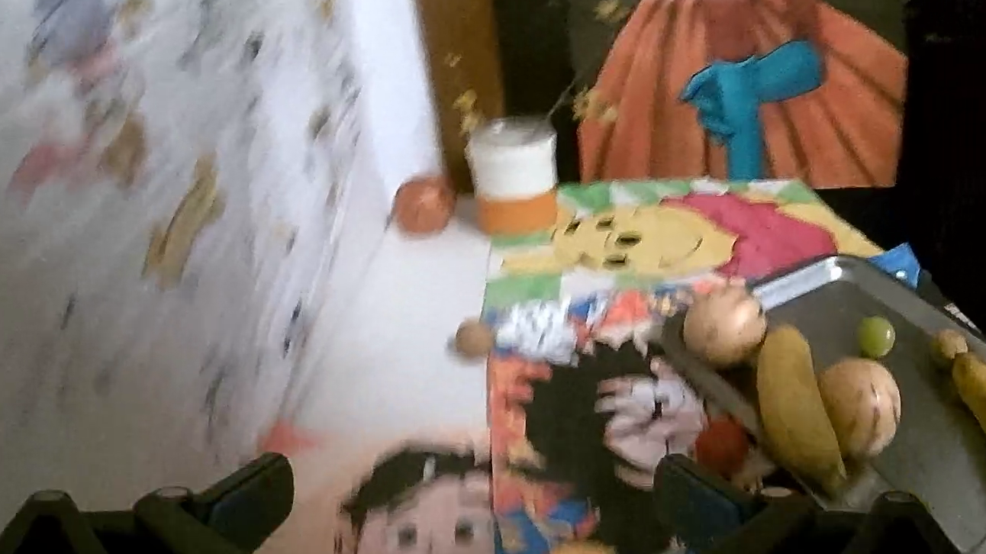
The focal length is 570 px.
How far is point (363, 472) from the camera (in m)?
0.301
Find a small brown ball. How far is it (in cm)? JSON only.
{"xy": [472, 339], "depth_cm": 37.7}
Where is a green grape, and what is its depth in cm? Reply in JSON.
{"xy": [877, 335], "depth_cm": 29.8}
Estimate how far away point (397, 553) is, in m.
0.251
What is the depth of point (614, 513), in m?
0.254
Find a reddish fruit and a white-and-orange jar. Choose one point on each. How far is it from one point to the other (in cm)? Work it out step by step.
Reddish fruit: at (424, 204), depth ≈ 56.0 cm
White-and-orange jar: at (516, 175), depth ≈ 51.5 cm
Gap in the image plane ≈ 9.1 cm
Depth gap = 56.0 - 51.5 = 4.5 cm
Straight-line distance = sqrt(gap in the image plane^2 + depth gap^2) = sqrt(9.1^2 + 4.5^2) = 10.2 cm
